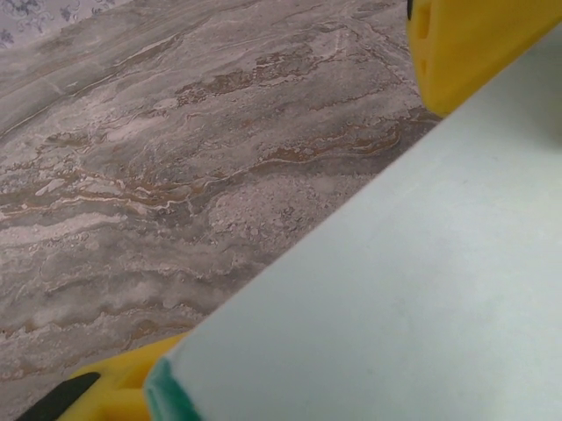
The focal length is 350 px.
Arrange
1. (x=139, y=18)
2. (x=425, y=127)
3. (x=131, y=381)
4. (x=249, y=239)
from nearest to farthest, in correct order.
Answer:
(x=131, y=381), (x=249, y=239), (x=425, y=127), (x=139, y=18)

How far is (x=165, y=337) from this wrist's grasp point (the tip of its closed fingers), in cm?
7.3

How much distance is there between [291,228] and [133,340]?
0.086m

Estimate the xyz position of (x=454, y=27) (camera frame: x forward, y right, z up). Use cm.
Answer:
(9.7, 4.8, 5.2)

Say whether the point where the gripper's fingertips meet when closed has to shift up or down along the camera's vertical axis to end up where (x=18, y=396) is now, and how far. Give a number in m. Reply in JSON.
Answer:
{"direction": "down", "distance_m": 0.036}

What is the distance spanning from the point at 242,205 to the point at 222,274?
0.137 feet

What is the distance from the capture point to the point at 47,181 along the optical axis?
203 millimetres

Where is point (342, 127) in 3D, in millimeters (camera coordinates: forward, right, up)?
(221, 36, 54)

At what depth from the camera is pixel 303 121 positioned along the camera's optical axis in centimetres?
22.7

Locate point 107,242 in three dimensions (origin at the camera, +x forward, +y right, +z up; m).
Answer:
(0.173, -0.090, -0.016)

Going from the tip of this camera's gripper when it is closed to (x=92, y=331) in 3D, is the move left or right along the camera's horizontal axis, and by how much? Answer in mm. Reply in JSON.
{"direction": "left", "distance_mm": 83}

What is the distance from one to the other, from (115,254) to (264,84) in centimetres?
16.0

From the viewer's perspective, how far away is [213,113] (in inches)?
9.30

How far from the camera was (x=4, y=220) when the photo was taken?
185 millimetres

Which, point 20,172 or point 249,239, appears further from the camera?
point 20,172

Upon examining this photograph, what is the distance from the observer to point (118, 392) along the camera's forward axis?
0.058 meters

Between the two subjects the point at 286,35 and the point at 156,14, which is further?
the point at 156,14

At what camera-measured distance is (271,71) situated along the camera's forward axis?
0.267 m

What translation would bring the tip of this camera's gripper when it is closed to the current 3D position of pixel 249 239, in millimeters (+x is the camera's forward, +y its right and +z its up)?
(78, -19, 21)

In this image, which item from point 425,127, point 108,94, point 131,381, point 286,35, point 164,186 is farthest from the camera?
point 286,35

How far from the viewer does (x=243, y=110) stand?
9.32 inches

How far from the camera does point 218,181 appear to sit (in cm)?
19.6

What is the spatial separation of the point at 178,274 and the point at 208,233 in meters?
0.025

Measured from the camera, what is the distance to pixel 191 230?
0.176 metres

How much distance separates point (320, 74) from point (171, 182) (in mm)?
143

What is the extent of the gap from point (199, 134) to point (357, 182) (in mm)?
106

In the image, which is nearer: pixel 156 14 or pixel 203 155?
pixel 203 155
